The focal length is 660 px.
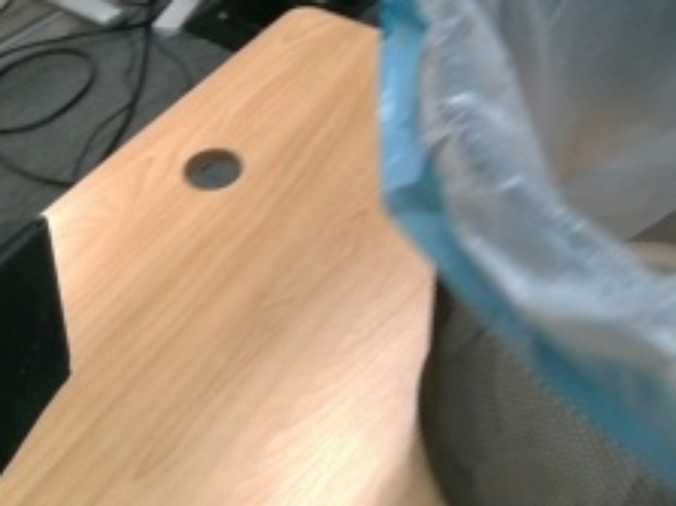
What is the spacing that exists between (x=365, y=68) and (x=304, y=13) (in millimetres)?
118

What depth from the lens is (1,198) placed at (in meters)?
1.45

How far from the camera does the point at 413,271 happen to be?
18.86 inches

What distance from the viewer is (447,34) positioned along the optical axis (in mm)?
202

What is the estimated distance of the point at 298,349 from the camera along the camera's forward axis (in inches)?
17.36

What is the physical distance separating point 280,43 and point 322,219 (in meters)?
0.24

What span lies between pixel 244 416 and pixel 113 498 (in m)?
0.09

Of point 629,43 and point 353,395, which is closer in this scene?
point 629,43

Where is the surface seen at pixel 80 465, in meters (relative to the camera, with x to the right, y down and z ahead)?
(-0.155, 0.128, 0.396)

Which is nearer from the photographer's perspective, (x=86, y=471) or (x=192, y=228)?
(x=86, y=471)

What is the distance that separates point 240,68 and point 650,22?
43.4 cm

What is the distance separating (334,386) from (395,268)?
10.5 centimetres

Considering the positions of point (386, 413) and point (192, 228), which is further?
point (192, 228)

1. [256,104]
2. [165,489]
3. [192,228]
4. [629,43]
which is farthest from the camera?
[256,104]

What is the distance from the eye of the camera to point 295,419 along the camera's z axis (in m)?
0.41

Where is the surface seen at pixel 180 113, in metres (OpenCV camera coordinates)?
(-0.143, -0.127, 0.600)

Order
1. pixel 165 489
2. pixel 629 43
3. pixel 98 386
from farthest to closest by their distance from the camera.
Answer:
pixel 98 386 > pixel 165 489 > pixel 629 43

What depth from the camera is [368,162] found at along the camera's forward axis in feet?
1.81

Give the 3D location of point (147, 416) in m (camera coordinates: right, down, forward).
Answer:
(-0.120, 0.103, 0.414)

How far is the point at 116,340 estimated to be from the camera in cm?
45.0

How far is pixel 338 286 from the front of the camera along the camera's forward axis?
473 millimetres

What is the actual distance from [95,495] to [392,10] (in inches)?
12.44

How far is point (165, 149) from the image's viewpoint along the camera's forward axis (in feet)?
1.87
